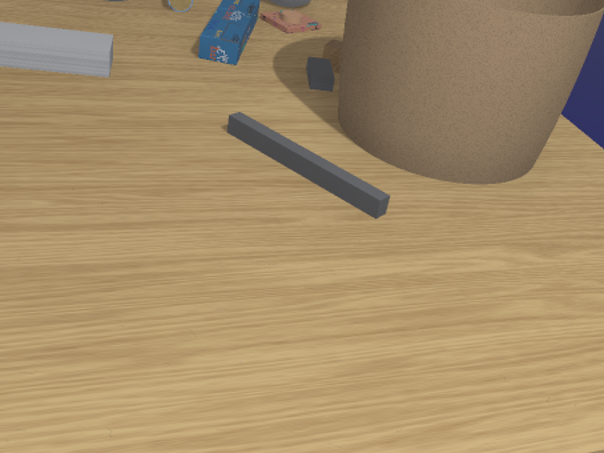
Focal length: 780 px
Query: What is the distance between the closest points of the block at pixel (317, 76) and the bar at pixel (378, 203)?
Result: 15.1 cm
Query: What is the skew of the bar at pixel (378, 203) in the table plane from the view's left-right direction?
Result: 42°
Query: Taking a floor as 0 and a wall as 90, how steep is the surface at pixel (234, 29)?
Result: 1°
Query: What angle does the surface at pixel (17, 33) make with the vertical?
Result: 90°
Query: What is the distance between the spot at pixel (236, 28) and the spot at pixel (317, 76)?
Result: 13.0 cm
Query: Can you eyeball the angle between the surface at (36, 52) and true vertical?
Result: 0°
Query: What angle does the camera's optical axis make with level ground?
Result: 33°
